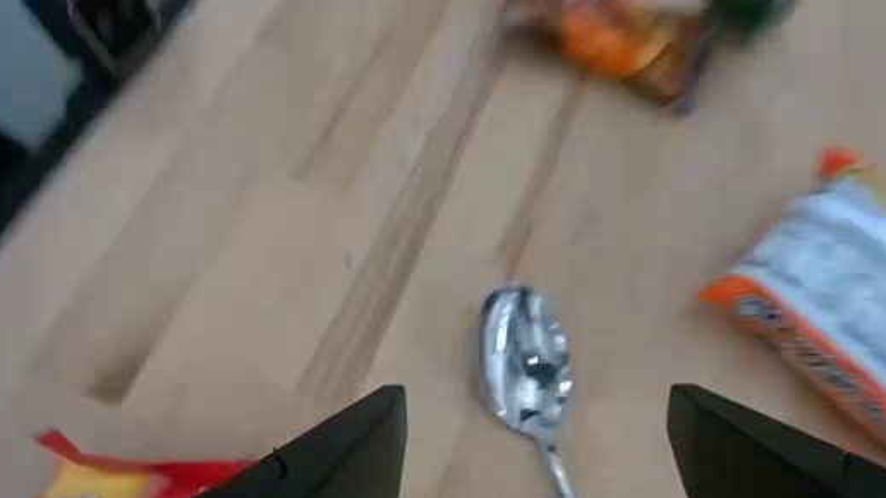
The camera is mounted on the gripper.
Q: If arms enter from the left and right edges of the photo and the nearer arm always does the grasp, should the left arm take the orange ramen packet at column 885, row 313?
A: No.
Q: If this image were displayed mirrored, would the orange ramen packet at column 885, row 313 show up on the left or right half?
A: Left.
